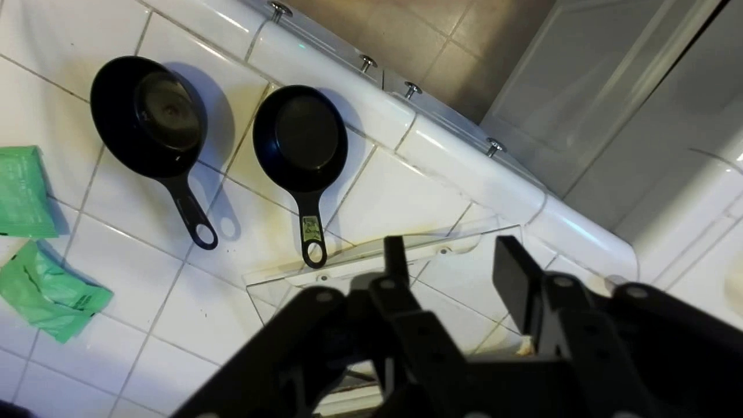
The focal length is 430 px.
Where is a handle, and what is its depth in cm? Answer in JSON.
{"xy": [176, 183], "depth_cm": 37.6}
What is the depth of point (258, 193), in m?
0.423
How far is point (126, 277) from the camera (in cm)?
46.4
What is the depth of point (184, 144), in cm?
40.2
